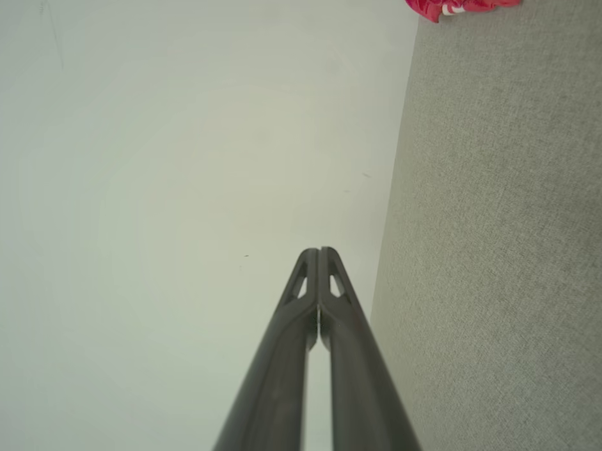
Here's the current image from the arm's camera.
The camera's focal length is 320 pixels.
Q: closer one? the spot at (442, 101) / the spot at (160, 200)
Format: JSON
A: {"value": "spot at (442, 101)"}
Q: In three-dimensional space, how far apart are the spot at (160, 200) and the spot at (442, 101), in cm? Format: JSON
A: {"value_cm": 48.9}
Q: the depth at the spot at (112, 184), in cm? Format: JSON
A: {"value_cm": 57.2}
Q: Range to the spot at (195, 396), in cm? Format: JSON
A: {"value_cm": 72.1}
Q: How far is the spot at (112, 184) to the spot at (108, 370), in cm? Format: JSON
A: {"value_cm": 42.6}
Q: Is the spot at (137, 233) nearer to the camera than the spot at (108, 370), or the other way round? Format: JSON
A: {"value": "spot at (137, 233)"}
